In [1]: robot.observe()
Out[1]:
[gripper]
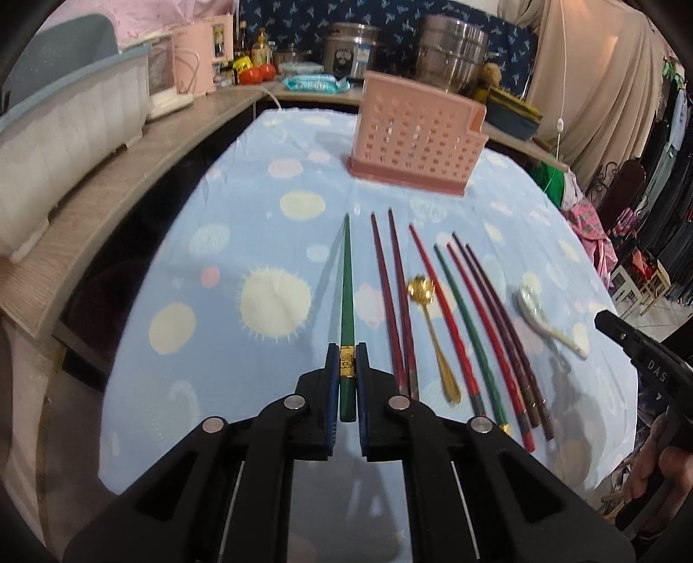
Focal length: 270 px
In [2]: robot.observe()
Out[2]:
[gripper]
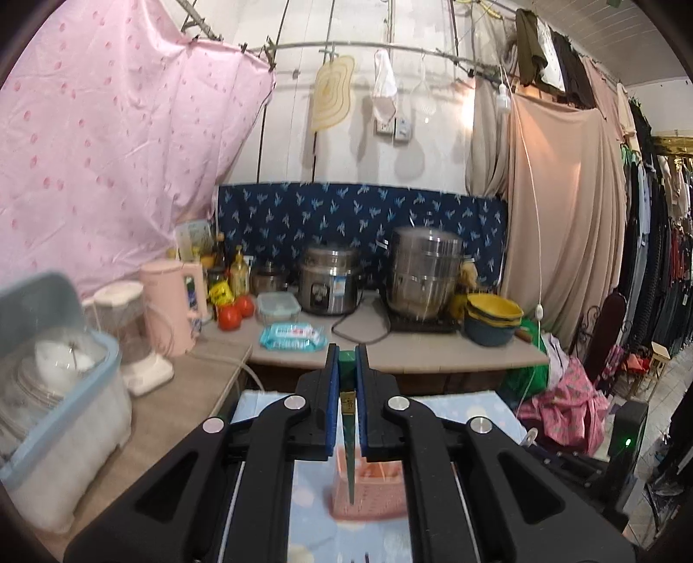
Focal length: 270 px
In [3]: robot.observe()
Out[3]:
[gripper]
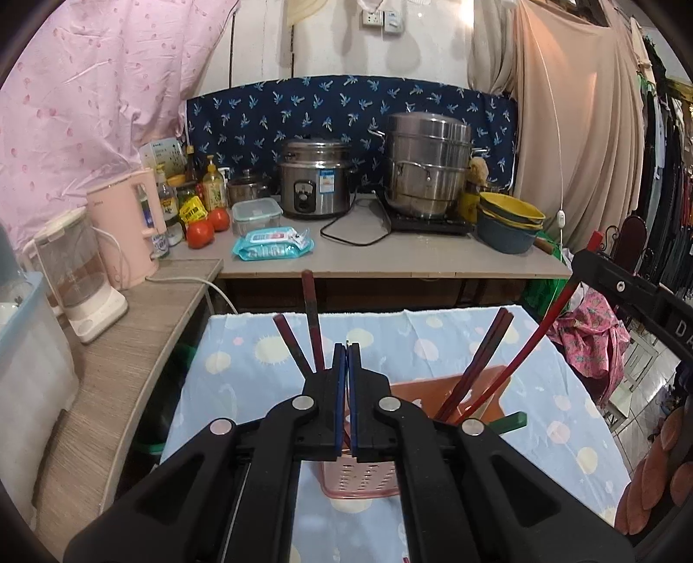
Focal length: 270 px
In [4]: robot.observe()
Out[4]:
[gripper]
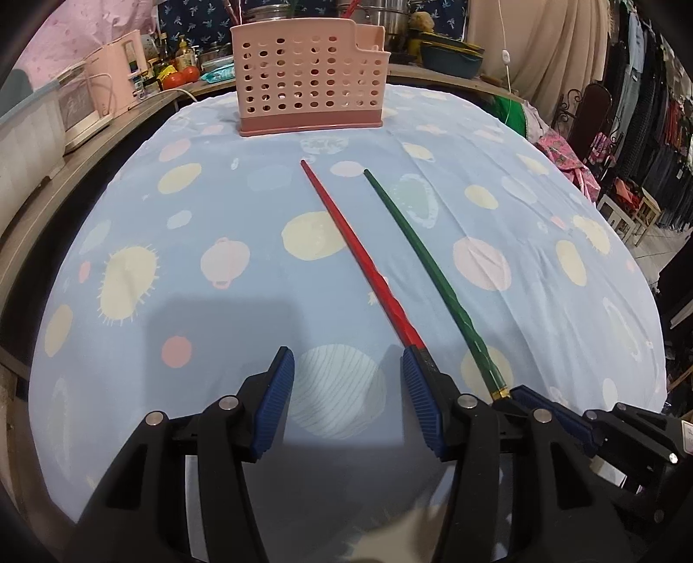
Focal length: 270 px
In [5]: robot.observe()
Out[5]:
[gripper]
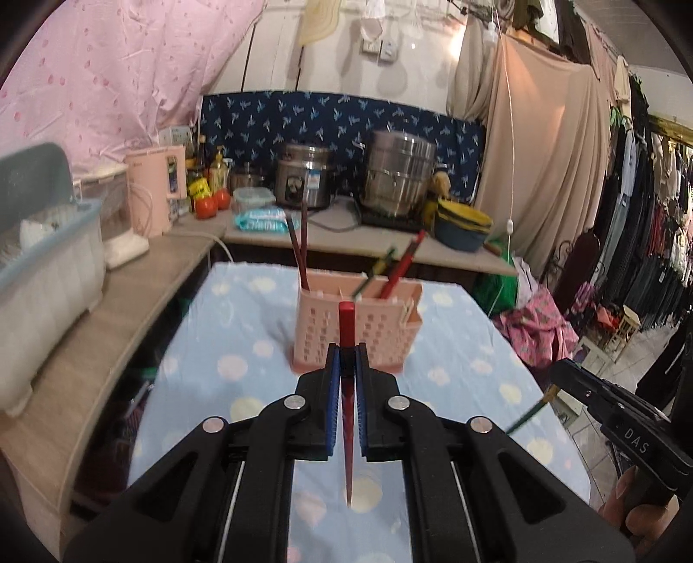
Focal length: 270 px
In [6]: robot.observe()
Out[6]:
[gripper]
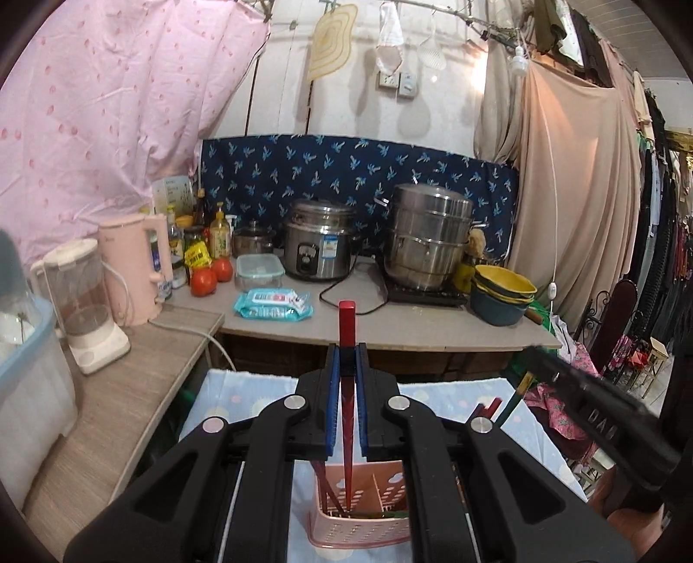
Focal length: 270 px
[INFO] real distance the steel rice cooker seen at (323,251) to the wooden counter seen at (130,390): 0.68m
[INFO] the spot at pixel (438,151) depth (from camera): 0.99m
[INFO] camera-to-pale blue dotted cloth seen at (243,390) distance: 0.44m
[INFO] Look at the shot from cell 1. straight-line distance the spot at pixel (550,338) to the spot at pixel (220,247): 0.37m
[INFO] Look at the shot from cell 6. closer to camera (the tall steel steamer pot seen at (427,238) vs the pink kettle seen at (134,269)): the pink kettle
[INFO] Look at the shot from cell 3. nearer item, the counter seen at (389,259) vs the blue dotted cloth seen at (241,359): the blue dotted cloth
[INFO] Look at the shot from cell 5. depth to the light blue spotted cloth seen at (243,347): 0.40m
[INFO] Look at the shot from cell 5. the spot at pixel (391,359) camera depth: 0.41m
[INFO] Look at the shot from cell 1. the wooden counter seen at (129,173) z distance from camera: 0.25m
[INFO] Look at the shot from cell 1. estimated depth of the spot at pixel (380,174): 0.35m
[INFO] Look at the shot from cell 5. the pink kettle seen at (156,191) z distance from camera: 0.55m
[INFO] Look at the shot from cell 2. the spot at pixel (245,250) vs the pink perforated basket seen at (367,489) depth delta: 1.00m
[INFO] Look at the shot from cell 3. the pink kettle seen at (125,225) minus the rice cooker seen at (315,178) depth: -0.36m
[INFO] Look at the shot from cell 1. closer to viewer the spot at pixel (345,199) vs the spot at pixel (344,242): the spot at pixel (344,242)
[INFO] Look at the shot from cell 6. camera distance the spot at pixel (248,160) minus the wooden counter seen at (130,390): 0.68m
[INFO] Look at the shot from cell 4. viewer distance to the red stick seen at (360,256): 0.16m
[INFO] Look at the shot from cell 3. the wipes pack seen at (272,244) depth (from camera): 0.63m
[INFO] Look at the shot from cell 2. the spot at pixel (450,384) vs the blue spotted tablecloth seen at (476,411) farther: the spot at pixel (450,384)
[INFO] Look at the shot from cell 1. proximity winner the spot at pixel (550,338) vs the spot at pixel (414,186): the spot at pixel (550,338)
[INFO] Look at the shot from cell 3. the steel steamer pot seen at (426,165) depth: 0.69m
